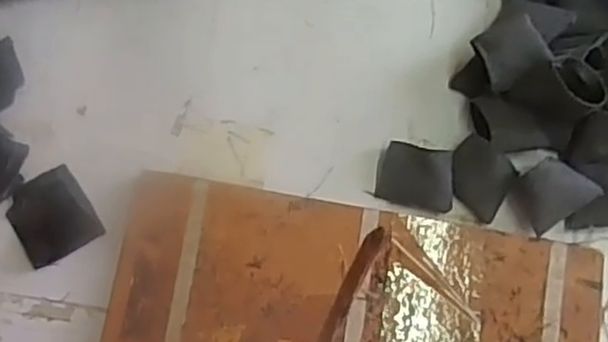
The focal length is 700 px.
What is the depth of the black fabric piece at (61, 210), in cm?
42.2
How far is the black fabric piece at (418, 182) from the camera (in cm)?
41.9
